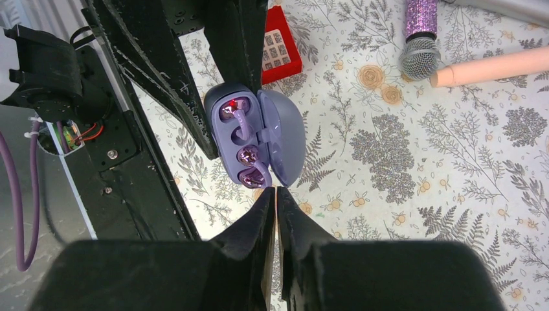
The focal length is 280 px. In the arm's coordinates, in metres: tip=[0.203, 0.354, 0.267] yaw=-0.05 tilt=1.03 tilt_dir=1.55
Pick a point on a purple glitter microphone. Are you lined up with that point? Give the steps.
Purple glitter microphone: at (420, 57)
Where the gripper would land if lowered straight down: (286, 198)
Gap right in the picture ~ 0.184 m
Gap up in the picture ~ 0.186 m
Picture right, in the arm's axes = (cos(yaw), sin(yaw)) = (cos(-0.05), sin(-0.05)) = (0.999, -0.050)
Picture up, in the arm's axes = (-sin(yaw), cos(yaw)) = (0.050, 0.999)
Move = gap right * picture right + gap up * picture up = 0.184 * (0.999, -0.050) + 0.186 * (0.050, 0.999) = (0.193, 0.177) m
Goal = tip + move = (0.203, 0.354) + (0.193, 0.177) = (0.396, 0.531) m
Distance to move = sqrt(0.193**2 + 0.177**2) = 0.262 m
Lined up (within 0.02 m)? 0.262 >= 0.02, so no
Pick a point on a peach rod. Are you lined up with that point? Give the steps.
Peach rod: at (527, 61)
Where the gripper would land if lowered straight down: (286, 198)
Gap right in the picture ~ 0.335 m
Gap up in the picture ~ 0.185 m
Picture right, in the arm's axes = (cos(yaw), sin(yaw)) = (cos(-0.05), sin(-0.05)) = (0.999, -0.050)
Picture up, in the arm's axes = (-sin(yaw), cos(yaw)) = (0.050, 0.999)
Move = gap right * picture right + gap up * picture up = 0.335 * (0.999, -0.050) + 0.185 * (0.050, 0.999) = (0.344, 0.168) m
Goal = tip + move = (0.203, 0.354) + (0.344, 0.168) = (0.547, 0.522) m
Distance to move = sqrt(0.344**2 + 0.168**2) = 0.383 m
Lined up (within 0.02 m)? 0.383 >= 0.02, so no
